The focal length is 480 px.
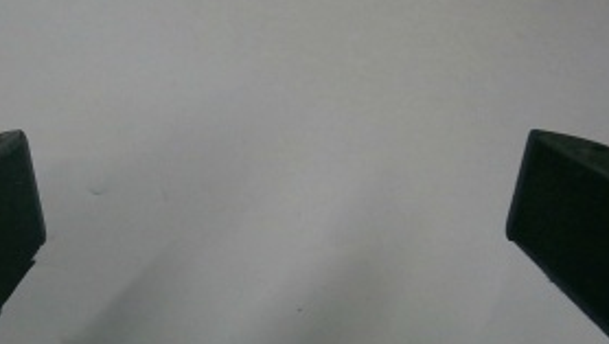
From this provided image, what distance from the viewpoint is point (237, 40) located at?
0.177 m

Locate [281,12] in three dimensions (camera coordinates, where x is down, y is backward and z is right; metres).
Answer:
(-0.065, -0.193, -0.010)

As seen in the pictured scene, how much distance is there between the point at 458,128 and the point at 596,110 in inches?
2.91

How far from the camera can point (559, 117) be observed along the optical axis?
20.6cm

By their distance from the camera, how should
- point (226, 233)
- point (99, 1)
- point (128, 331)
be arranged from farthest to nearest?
point (99, 1) > point (226, 233) > point (128, 331)

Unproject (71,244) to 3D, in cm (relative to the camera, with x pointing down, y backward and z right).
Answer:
(1.9, -11.7, -6.1)

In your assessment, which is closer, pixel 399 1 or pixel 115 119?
pixel 115 119

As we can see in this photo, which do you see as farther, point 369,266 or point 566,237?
point 369,266

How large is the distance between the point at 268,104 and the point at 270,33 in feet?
0.118

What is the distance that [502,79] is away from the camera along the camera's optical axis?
0.210m

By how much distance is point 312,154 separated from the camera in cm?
15.7

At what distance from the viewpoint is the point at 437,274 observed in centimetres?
14.6

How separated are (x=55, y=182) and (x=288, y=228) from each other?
0.219ft

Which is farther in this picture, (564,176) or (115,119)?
(115,119)

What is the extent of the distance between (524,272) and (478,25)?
123mm

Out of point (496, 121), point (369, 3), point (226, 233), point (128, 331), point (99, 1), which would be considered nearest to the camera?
point (128, 331)

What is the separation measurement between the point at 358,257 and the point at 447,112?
77 millimetres

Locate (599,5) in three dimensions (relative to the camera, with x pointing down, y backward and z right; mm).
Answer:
(-89, -271, 155)

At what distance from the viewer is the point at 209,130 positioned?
0.150 meters

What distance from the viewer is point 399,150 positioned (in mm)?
170

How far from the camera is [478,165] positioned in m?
0.177

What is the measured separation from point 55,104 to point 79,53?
23 millimetres

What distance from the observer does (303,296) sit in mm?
129
